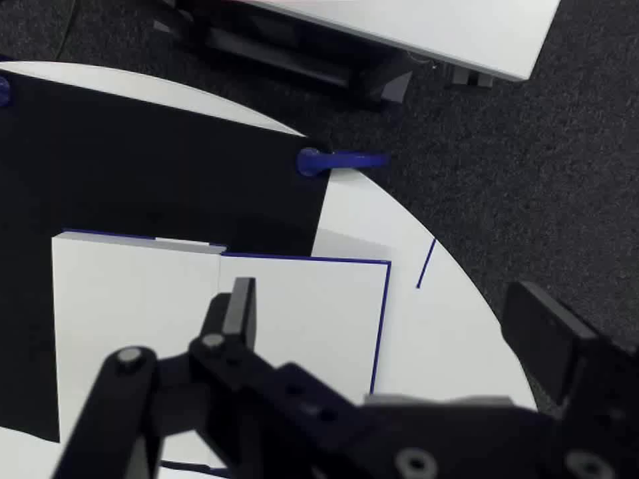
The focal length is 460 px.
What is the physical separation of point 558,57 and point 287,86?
0.654m

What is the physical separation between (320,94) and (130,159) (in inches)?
29.84

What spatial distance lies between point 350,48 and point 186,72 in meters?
0.415

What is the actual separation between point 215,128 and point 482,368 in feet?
1.290

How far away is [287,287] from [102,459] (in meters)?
0.404

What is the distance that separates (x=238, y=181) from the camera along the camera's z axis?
1.546 ft

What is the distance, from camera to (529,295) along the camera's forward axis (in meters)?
0.150

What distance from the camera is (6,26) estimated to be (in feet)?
3.596

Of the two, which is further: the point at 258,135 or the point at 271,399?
the point at 258,135

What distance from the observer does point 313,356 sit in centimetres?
50.5

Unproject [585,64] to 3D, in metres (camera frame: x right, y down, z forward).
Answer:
(0.635, -0.421, 1.140)

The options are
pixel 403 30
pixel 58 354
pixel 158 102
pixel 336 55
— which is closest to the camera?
pixel 403 30

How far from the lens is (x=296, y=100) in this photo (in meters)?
1.150

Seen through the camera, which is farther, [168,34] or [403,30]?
[168,34]

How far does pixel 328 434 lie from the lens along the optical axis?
7.9 centimetres

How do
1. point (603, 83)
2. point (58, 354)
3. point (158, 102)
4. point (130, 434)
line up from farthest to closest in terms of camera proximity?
point (603, 83)
point (58, 354)
point (158, 102)
point (130, 434)

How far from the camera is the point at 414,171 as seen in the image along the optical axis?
120.1 centimetres

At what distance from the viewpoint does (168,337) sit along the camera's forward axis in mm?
481

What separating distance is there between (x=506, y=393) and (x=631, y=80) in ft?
3.248

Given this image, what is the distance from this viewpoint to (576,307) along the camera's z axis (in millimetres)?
1299

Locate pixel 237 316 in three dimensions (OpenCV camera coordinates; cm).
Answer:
(-2.3, 2.2, 12.9)

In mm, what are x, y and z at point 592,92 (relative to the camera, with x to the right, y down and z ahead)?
(662, -358, 1157)

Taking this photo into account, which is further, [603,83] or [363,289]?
[603,83]
